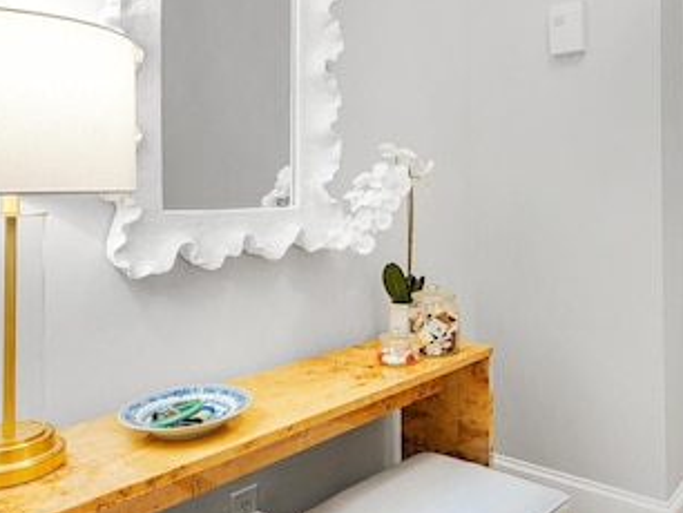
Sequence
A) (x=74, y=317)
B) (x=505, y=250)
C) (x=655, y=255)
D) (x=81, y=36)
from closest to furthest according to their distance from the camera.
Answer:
1. (x=81, y=36)
2. (x=74, y=317)
3. (x=655, y=255)
4. (x=505, y=250)

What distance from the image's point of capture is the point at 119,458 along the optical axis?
1288mm

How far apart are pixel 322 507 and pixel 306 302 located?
1.75ft

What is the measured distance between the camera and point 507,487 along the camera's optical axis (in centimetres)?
158

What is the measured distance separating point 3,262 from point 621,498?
6.05 feet

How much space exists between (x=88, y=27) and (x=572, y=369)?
5.79ft

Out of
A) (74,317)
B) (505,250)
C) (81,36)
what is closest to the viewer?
(81,36)

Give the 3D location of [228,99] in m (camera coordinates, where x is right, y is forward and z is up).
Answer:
(-0.26, 1.68, 0.39)

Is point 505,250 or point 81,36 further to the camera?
point 505,250

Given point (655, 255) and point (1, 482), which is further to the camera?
point (655, 255)

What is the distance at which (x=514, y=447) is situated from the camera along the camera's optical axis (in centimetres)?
240

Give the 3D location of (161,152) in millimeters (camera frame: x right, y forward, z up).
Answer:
(-386, 1561, 238)

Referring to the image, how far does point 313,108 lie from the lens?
183 centimetres

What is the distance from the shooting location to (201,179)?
1.64 m

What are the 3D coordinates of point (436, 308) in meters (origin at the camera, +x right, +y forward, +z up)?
(0.26, 1.81, -0.14)

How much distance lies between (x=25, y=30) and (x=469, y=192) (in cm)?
165

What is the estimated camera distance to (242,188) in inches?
67.6

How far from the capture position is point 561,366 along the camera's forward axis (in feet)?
7.32

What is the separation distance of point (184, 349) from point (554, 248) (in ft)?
4.02

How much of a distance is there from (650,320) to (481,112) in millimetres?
925

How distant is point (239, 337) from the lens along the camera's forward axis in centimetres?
175

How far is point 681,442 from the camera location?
213 centimetres

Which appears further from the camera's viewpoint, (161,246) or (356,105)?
(356,105)
